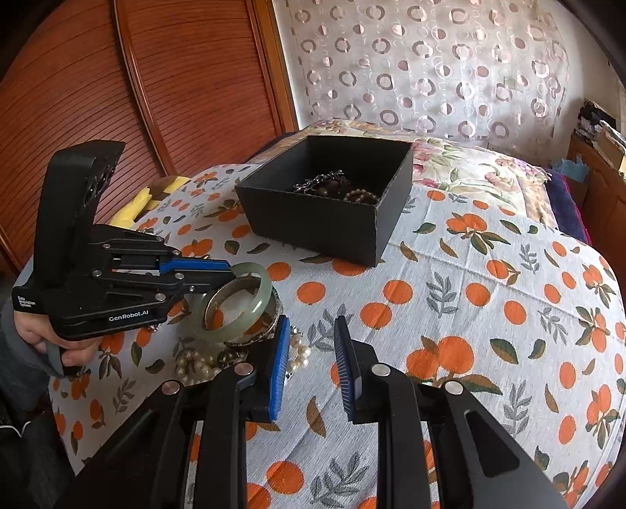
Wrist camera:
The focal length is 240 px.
<question>How far is pixel (357, 198) from where the picture was taken?</question>
<answer>Looks like 21.2 centimeters.</answer>
<question>Work out whether pixel (365, 246) or pixel (267, 389) is the more distant one.</question>
<answer>Pixel (365, 246) is the farther one.</answer>
<question>How far from the camera would you say pixel (296, 222) is?</question>
<answer>Its depth is about 18.7 centimeters.</answer>
<question>Work out how far pixel (146, 133) is from pixel (296, 222).</question>
<answer>Straight line: 88.3 centimeters.</answer>
<question>Give me the range from the camera to pixel (146, 133).</question>
<answer>It's 64.2 centimeters away.</answer>
